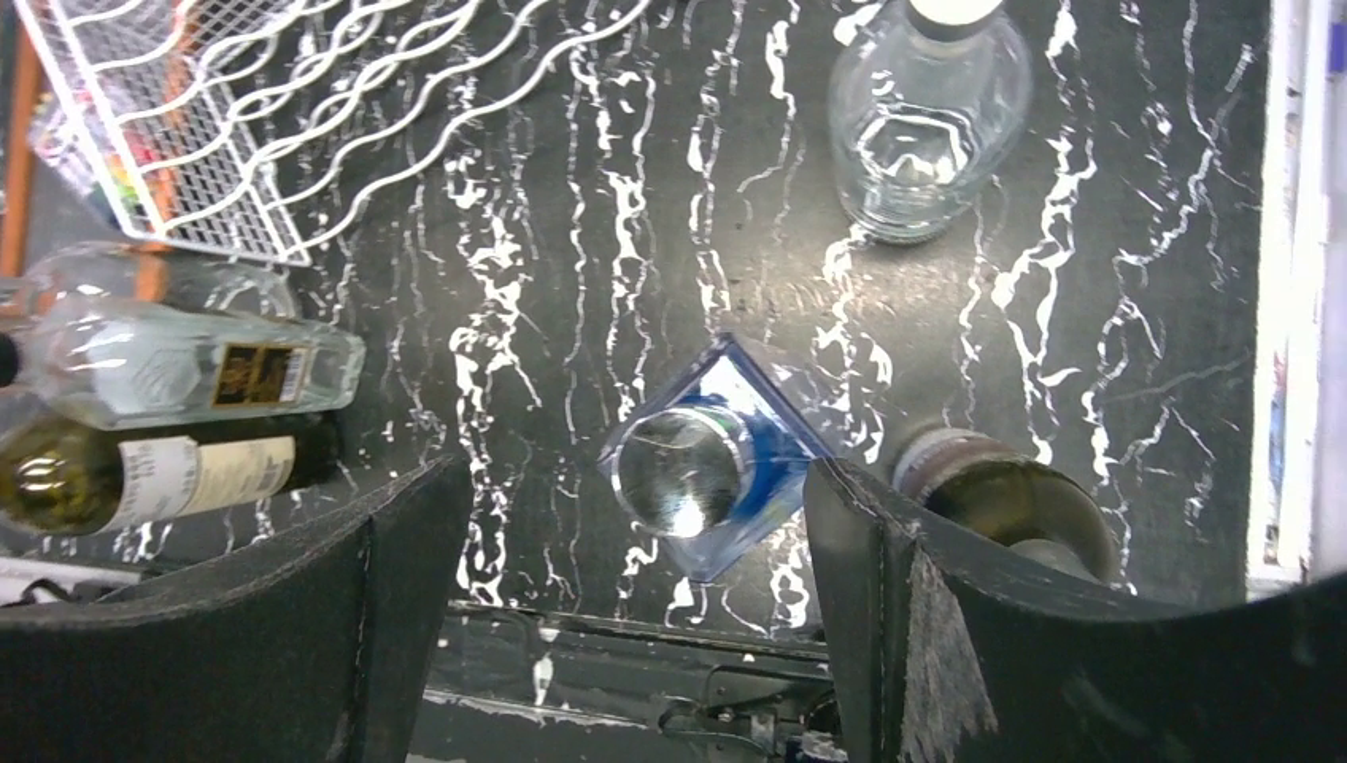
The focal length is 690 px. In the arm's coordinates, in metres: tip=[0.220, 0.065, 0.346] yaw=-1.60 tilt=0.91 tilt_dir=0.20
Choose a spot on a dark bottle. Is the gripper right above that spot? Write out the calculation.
Dark bottle: pixel (979, 484)
Where the gripper would land: (668, 459)
Error right in the picture ≈ 0.092 m
Error up in the picture ≈ -0.021 m
Picture right, in the arm's axes = (cos(yaw), sin(yaw)) = (cos(-1.60), sin(-1.60)) = (-0.029, -1.000)
Picture up, in the arm's axes = (-sin(yaw), cos(yaw)) = (1.000, -0.029)
Move = error right × picture right + error up × picture up = 0.092 × (-0.029, -1.000) + (-0.021) × (1.000, -0.029) = (-0.024, -0.091) m
Goal = tip + move = (0.220, 0.065) + (-0.024, -0.091) = (0.196, -0.026) m
Distance to move = √((-0.024)² + (-0.091)²) = 0.094 m
Lined up (within 0.02 m)? 0.094 ≥ 0.02, so no
